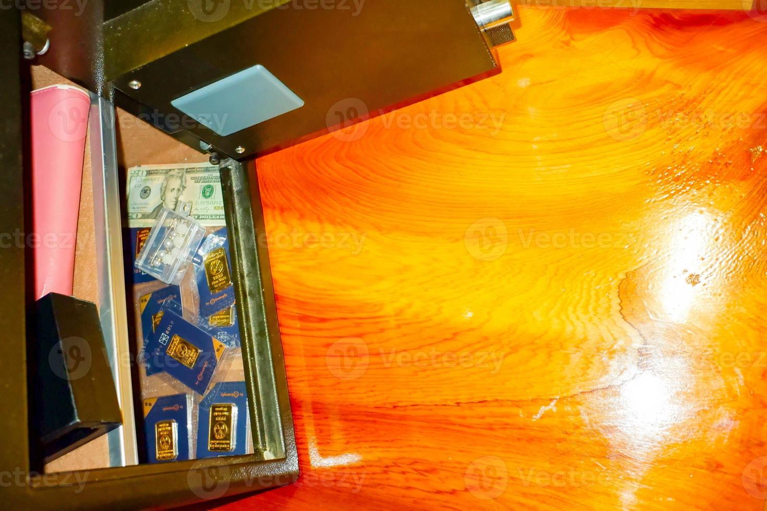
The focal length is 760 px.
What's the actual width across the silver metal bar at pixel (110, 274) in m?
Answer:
0.025 m
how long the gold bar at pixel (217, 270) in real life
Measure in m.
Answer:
0.054 m
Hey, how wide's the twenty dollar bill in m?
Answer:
0.057 m
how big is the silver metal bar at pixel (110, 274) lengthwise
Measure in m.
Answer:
0.382 m
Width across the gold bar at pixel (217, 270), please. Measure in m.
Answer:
0.029 m
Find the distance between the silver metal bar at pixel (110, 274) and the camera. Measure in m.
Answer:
0.777 m
